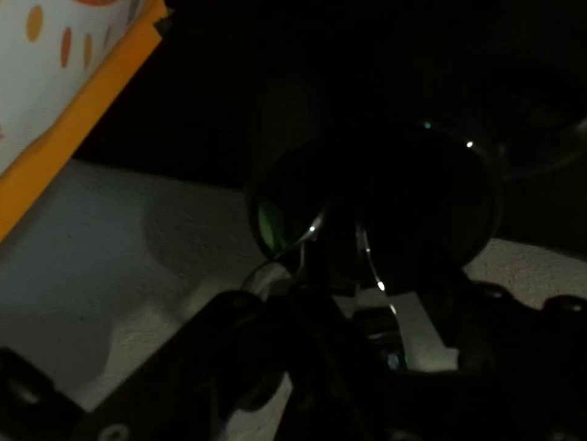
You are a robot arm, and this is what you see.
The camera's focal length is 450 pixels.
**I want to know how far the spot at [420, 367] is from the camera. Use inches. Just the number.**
9.3

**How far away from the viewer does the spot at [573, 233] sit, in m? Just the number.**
0.309

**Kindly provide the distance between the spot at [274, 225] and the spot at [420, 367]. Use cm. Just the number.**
12.4

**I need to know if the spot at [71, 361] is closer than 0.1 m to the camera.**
no

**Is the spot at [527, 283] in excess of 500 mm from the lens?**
no

